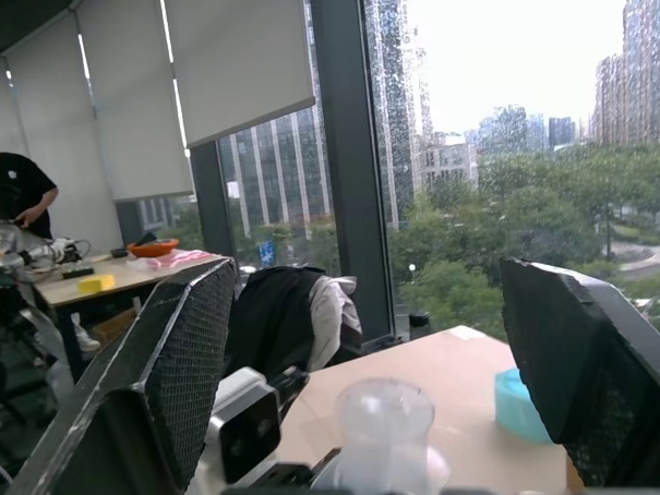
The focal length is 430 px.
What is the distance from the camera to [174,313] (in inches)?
2.76

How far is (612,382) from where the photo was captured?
0.066 m

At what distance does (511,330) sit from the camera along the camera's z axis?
9.9 cm

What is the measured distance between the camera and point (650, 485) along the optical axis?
0.204ft

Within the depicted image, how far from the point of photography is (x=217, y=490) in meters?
0.231

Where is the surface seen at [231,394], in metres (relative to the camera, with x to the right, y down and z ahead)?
(-0.056, 0.083, 0.242)

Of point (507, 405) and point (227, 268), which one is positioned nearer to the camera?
point (227, 268)

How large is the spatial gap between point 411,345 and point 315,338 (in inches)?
12.72

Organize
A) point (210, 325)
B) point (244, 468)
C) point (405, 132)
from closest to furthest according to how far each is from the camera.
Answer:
point (210, 325) < point (244, 468) < point (405, 132)

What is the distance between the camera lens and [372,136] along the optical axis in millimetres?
1522

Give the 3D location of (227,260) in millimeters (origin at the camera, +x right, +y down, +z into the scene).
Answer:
(-23, 3, 96)

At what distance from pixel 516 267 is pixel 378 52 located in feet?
4.970

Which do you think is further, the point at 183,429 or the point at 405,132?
the point at 405,132

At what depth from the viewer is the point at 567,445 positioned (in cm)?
7.8

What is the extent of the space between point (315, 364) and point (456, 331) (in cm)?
37.5

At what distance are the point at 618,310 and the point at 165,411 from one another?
73 mm

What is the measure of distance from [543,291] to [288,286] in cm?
111.2

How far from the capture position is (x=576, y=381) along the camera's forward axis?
0.073m

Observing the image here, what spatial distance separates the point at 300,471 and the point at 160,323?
21.6 cm

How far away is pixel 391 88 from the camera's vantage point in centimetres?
146.3

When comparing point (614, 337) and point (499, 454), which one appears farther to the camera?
point (499, 454)

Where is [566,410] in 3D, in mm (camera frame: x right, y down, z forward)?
(41, 29, 76)

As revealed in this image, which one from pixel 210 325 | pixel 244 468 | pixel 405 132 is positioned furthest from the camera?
pixel 405 132
